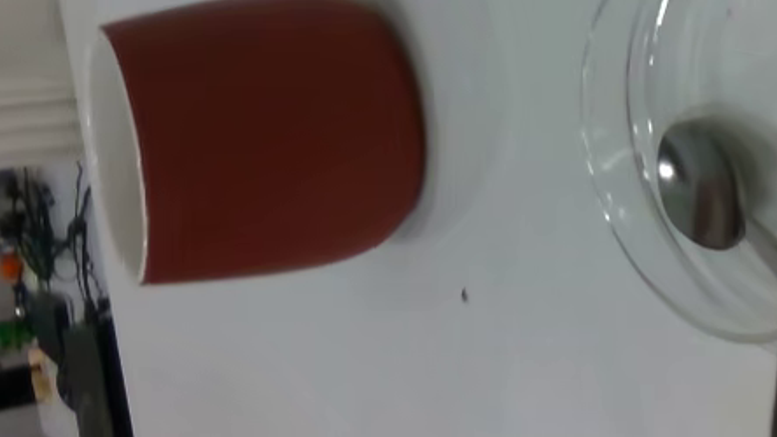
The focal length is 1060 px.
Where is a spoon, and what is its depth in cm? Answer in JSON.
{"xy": [699, 182], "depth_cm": 21.1}
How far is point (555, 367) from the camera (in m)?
0.290
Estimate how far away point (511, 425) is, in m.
0.316
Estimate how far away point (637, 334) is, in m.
0.256
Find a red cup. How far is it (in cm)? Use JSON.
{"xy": [254, 121], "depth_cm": 30.5}
